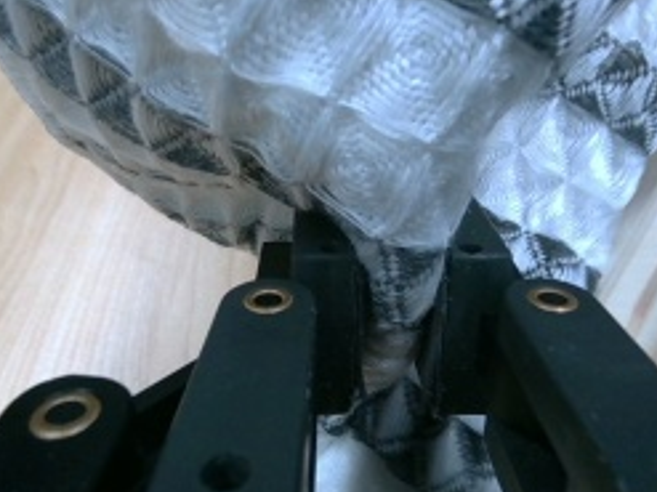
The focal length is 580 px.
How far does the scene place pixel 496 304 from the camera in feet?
0.275

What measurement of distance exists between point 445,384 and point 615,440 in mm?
36

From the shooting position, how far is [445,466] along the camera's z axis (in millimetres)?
104

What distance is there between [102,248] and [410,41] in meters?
0.235

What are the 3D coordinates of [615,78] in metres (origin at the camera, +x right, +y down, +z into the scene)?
(0.052, -0.030, 0.103)

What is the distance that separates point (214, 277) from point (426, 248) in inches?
7.59

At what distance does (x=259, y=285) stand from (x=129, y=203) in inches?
8.75

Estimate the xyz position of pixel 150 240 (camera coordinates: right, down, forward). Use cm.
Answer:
(-8.4, -0.3, 27.2)

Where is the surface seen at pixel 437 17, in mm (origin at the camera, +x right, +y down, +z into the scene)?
(13, -27, 66)

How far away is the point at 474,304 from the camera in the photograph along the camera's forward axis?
0.083 m

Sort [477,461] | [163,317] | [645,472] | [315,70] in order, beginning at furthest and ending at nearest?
[163,317] → [477,461] → [315,70] → [645,472]

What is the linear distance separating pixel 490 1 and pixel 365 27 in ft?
0.048

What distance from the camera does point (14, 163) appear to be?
11.59 inches

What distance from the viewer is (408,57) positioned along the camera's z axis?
0.225 ft

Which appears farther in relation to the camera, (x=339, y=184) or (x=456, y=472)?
(x=456, y=472)

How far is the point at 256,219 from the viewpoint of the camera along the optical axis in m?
0.106

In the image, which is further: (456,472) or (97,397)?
(456,472)

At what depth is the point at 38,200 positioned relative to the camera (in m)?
0.283

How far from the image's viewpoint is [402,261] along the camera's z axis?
0.271 feet

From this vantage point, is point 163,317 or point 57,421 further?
point 163,317

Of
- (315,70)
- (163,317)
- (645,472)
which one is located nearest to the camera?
(645,472)

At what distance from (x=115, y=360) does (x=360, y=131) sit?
0.206 m

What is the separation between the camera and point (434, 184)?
0.245 feet
